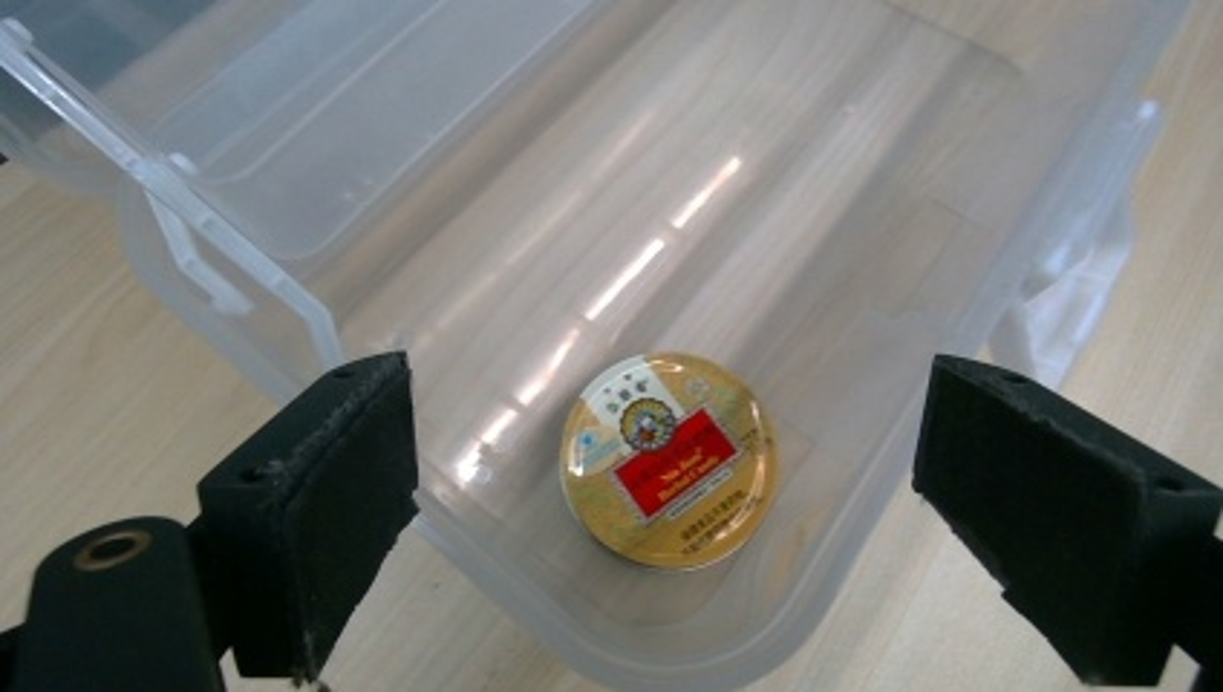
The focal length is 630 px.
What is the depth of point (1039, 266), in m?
0.14
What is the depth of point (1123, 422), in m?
0.23
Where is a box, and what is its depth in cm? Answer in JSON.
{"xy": [523, 188], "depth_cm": 27.2}
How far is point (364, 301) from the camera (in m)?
0.25
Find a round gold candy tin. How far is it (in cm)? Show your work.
Pixel: (667, 451)
Opposite edges: (561, 461), (774, 461)
Size in pixels = 774 − 561 = 213 px
Physical size ≈ 6.9 cm
Depth = focal length × physical size / size in pixels = 630 × 6.9 / 213 = 20.4 cm
